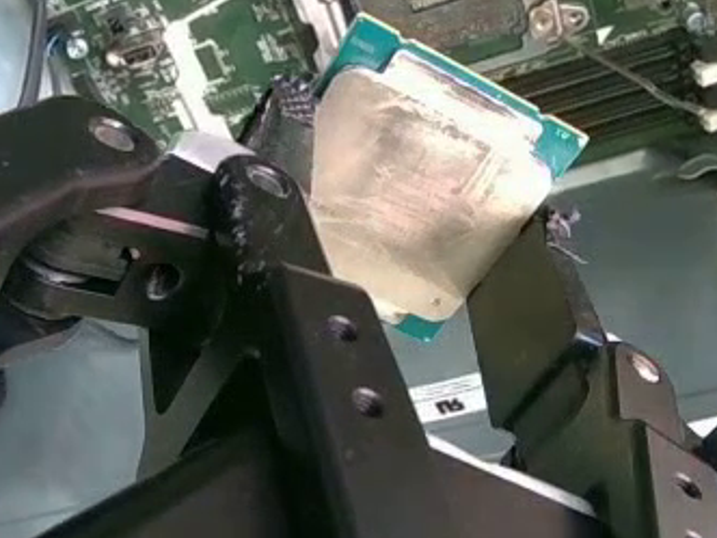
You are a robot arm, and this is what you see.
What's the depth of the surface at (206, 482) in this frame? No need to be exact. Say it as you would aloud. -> seven centimetres
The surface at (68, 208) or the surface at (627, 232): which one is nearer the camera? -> the surface at (68, 208)
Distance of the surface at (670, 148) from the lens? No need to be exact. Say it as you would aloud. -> thirty-four centimetres
